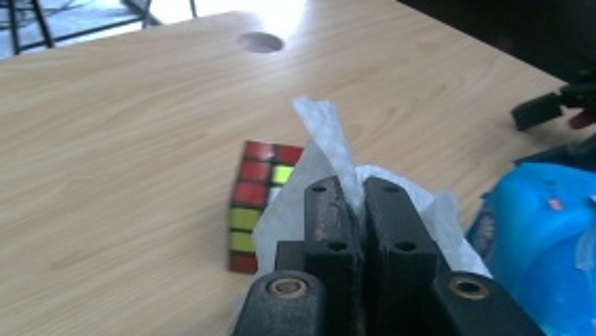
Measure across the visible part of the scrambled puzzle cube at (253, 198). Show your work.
True span ~ 7.6 cm
Opposite edges: (228, 266), (275, 144)
Span in pixels = sqrt((275 - 228)**2 + (266 - 144)**2) = 131 px
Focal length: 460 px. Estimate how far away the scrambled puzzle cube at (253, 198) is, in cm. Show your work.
Distance = focal length * true span / span in pixels = 460 * 7.6 / 131 = 26.7 cm
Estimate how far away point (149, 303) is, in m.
0.250
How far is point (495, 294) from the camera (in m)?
0.069
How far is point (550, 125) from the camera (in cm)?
44.1
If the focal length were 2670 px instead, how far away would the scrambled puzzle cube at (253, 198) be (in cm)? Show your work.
Distance = focal length * true span / span in pixels = 2670 * 7.6 / 131 = 154.9 cm
